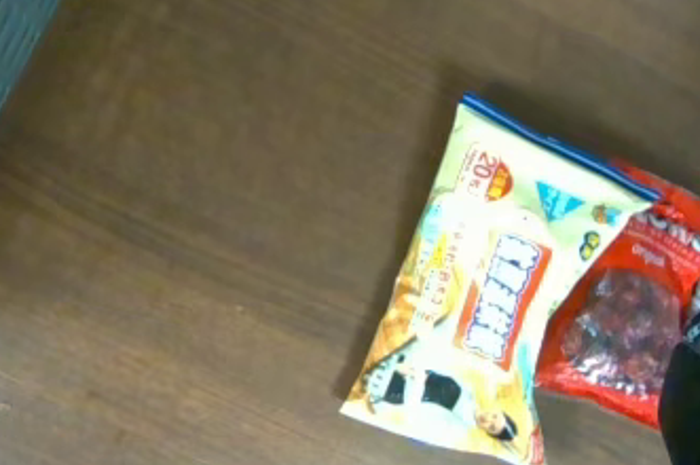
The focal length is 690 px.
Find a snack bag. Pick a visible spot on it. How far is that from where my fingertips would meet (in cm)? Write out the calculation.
Where the fingertips would meet: at (324, 386), depth: about 9.5 cm
Snack bag: at (531, 203), depth: about 43.3 cm
Ahead = object depth - fingertip depth = 43.3 - 9.5 = 33.8 cm
Right of the fingertips: about 12.7 cm
Down from the fingertips: about 0.4 cm
Straight-line distance = sqrt(ahead^2 + right^2 + down^2) = sqrt(33.8^2 + 12.7^2 + 0.4^2) = 36.1 cm
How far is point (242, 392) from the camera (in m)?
0.444
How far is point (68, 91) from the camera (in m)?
0.448
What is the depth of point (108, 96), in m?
0.451
